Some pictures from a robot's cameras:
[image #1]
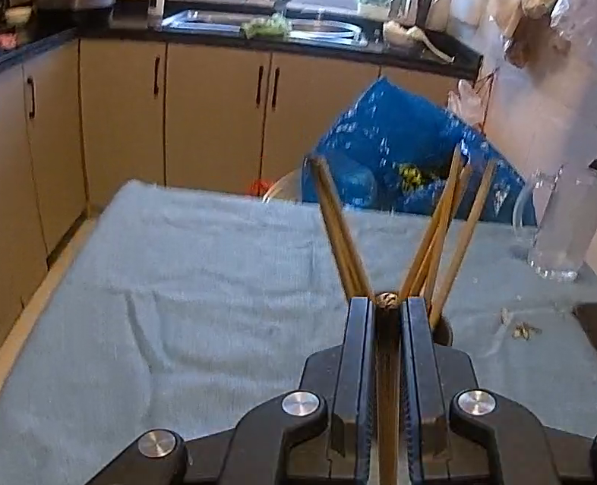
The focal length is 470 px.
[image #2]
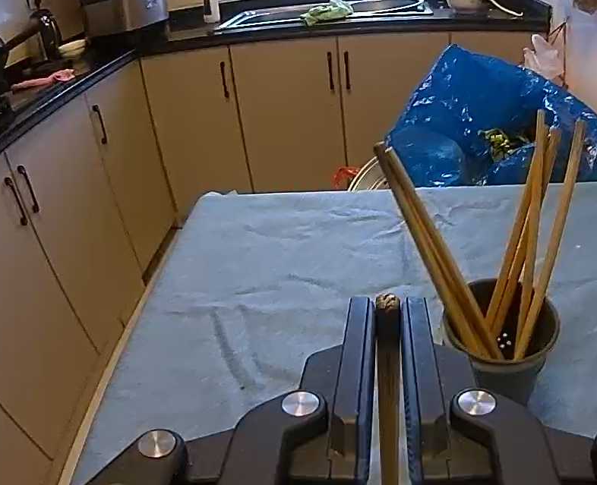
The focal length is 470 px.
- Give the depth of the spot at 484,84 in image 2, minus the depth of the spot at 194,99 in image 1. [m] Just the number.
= -0.75
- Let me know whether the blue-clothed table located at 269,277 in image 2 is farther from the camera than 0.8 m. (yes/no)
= No.
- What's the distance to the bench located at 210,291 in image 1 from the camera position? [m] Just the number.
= 0.51
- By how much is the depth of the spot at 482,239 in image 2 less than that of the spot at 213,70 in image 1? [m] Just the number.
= 0.97
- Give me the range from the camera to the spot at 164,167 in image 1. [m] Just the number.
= 1.71
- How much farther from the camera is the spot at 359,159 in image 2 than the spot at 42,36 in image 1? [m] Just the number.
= 0.41
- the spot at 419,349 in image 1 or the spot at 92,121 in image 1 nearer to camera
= spot at 419,349 in image 1
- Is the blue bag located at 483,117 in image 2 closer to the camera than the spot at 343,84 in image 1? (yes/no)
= Yes.
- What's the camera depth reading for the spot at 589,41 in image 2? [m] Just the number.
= 0.97
